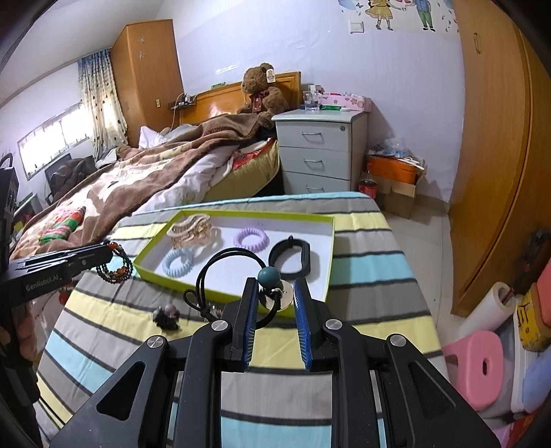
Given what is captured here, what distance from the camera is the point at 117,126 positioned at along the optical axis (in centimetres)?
185.7

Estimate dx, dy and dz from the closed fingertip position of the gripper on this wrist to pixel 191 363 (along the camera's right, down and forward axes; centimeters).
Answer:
(-2.8, 0.6, -7.4)

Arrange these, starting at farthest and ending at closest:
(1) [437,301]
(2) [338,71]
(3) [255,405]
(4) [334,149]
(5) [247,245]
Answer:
(2) [338,71]
(4) [334,149]
(1) [437,301]
(5) [247,245]
(3) [255,405]

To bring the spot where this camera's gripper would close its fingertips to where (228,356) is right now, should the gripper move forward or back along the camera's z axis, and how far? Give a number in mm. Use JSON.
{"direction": "back", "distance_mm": 64}

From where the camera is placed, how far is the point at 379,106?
100.0cm

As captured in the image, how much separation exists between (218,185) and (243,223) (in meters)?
0.576

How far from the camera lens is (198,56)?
1.450m

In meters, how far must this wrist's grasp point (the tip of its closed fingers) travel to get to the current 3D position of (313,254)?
0.164

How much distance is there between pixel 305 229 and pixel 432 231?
3.515ft

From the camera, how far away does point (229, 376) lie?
168 mm

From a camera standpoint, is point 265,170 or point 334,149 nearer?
point 334,149

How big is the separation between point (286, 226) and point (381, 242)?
14.9 centimetres

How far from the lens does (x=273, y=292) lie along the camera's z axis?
4.68 inches

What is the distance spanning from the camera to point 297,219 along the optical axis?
1.035 ft

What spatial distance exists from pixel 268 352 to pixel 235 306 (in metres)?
0.128

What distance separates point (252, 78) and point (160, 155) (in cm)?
73.9

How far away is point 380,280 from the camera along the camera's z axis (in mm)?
234

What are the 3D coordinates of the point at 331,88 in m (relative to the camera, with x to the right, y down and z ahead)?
(0.365, -0.920, 1.100)

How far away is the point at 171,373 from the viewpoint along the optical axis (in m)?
0.061

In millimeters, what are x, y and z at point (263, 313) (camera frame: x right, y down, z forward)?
(-12, 90, 222)

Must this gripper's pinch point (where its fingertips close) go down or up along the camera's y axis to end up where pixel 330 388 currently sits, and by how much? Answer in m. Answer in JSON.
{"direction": "down", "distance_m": 0.105}

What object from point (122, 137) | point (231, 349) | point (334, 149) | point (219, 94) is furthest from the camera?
point (122, 137)

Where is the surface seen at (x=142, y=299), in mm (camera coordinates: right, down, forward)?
(-190, 99, 252)

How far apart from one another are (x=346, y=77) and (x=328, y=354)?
143.2 centimetres

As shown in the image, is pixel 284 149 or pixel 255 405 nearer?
pixel 255 405

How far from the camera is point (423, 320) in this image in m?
0.177

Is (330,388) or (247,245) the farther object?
(247,245)
